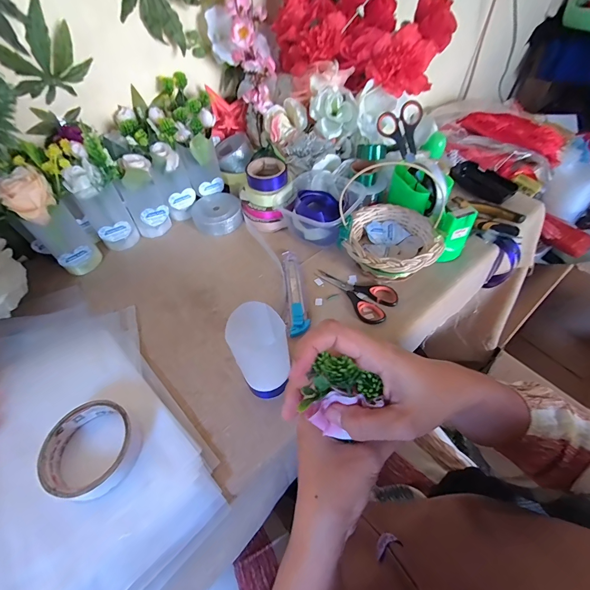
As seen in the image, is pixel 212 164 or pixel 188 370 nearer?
pixel 188 370

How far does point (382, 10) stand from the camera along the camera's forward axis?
0.511 meters

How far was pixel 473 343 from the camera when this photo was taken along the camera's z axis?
713mm

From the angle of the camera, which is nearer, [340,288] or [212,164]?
[340,288]

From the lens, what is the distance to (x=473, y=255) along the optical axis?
0.476 metres

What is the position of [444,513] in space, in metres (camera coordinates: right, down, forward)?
(0.148, 0.216, 0.323)

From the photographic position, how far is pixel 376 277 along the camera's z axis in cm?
45.4

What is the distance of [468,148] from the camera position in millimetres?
867

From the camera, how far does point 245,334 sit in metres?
0.304

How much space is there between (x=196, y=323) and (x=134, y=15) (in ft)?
1.426

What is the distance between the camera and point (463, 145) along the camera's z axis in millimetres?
894

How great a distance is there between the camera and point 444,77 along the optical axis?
118.7 centimetres

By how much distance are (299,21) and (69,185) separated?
1.351 feet

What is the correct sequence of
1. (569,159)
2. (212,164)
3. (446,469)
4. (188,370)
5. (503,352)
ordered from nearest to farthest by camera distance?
1. (188,370)
2. (446,469)
3. (212,164)
4. (503,352)
5. (569,159)

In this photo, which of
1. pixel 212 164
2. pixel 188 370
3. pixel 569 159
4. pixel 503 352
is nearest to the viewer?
pixel 188 370

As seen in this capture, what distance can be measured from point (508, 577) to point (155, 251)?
1.788 ft

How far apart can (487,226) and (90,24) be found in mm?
617

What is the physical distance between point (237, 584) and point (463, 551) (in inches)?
9.65

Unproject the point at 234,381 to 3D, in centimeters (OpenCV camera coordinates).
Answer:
(-7.1, 10.1, 38.0)

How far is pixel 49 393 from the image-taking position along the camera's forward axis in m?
0.377

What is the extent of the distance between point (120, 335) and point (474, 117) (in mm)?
1072

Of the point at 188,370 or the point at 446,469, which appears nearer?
the point at 188,370

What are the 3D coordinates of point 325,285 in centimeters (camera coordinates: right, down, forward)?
(4.4, -1.3, 46.0)
